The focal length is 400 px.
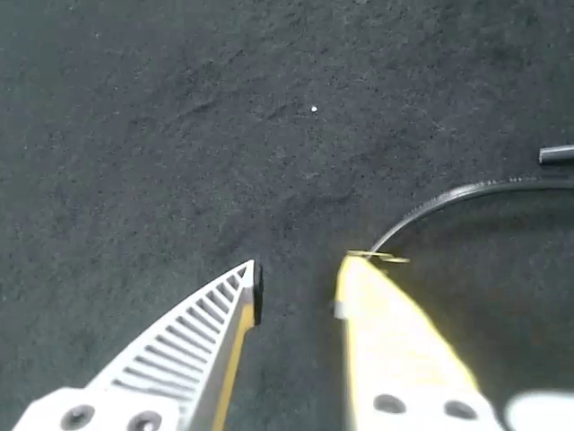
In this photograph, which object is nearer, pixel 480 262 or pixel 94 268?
pixel 480 262

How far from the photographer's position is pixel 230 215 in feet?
0.530

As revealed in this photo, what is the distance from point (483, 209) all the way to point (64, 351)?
17.3 centimetres

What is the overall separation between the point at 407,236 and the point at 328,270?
3.1 centimetres

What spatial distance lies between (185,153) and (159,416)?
0.121 meters

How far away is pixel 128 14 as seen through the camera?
201mm

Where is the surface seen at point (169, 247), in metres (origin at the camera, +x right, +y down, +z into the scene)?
(-0.048, 0.013, 0.167)

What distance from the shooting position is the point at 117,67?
0.193 m

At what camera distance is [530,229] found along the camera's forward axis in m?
0.134

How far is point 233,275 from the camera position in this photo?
11.7cm

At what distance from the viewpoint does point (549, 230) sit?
132 millimetres

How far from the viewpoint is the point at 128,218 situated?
6.82 inches

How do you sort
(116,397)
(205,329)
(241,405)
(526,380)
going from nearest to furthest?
(116,397) → (205,329) → (526,380) → (241,405)

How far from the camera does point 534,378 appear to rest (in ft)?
0.407

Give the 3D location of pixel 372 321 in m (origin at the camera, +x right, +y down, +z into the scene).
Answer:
(0.021, 0.026, 0.099)

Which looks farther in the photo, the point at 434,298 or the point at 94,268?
the point at 94,268

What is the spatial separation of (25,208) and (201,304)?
134 mm

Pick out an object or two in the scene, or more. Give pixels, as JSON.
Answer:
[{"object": "thin dark cable", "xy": [448, 198]}]
